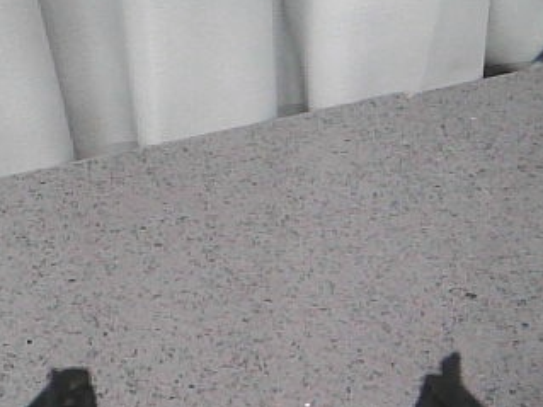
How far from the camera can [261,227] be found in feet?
1.521

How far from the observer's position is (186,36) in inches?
18.11

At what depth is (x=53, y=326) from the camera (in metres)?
0.408

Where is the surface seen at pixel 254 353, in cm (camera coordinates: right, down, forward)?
(-0.8, 7.2, 40.5)

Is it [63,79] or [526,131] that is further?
[526,131]

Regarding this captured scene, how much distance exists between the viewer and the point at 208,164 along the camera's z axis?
49.7cm

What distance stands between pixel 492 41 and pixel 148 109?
26.1cm

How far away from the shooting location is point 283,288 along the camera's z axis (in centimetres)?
43.5

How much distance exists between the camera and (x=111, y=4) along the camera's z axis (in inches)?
17.52

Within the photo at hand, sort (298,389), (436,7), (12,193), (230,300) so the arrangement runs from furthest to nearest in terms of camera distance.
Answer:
(436,7) > (12,193) > (230,300) > (298,389)

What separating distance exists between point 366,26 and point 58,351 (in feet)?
0.861

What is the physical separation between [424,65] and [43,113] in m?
0.244

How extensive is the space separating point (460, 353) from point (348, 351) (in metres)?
0.055

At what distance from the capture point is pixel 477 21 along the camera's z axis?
0.547 metres

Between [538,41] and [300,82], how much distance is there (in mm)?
201

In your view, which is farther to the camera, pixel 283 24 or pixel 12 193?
pixel 283 24

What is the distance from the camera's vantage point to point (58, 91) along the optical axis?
0.460 metres

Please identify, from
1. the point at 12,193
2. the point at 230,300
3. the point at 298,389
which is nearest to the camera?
the point at 298,389

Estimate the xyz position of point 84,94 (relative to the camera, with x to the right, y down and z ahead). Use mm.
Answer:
(-110, -64, 489)

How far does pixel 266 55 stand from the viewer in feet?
1.645

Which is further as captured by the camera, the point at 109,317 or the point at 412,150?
the point at 412,150

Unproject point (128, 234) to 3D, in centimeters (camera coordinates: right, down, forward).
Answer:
(-7.8, 1.7, 45.4)

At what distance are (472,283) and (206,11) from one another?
0.204 metres
